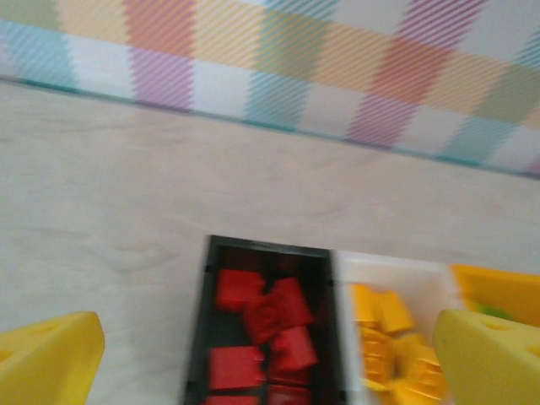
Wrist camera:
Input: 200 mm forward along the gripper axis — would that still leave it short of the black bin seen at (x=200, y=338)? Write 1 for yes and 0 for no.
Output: 0
